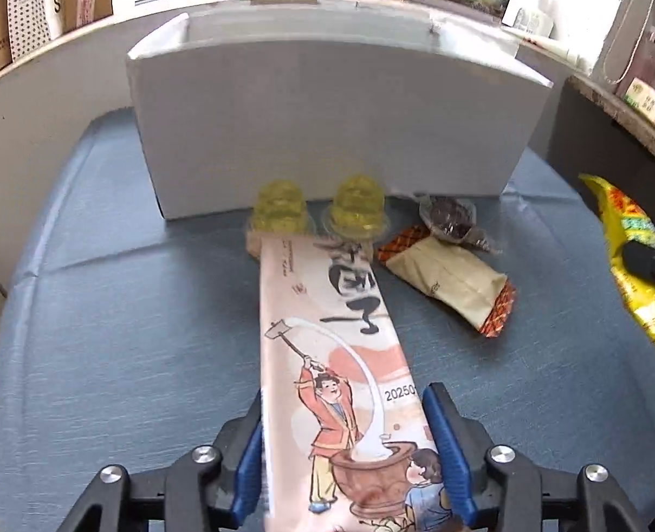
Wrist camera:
pixel of the dark wrapped snack	(x=450, y=216)
line length pixel (x=468, y=260) to pixel (x=408, y=469) (centimeters)	13.7
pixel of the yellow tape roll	Not in frame.
sensor-to-beige packet at (x=453, y=281) distance (centimeters)	18.0
long pink snack packet position in the image	(x=344, y=373)
